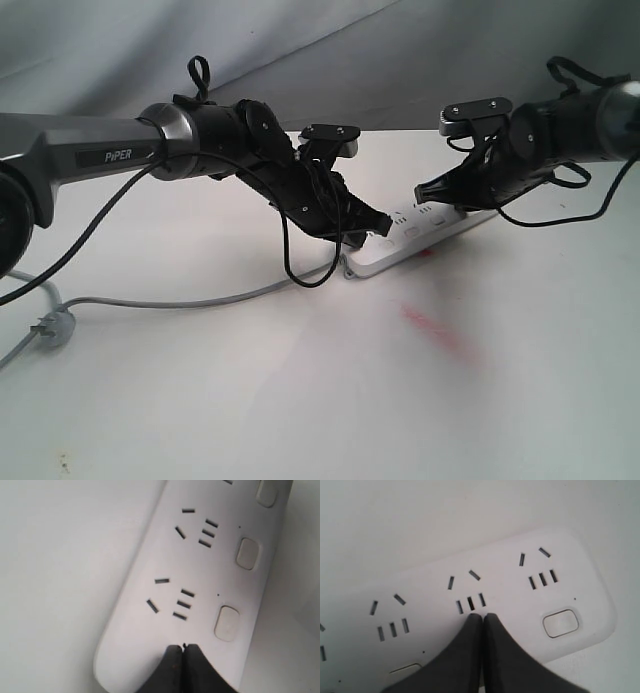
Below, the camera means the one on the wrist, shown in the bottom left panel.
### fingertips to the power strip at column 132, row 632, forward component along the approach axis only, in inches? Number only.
0.7

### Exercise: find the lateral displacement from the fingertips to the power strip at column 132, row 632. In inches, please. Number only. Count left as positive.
+0.9

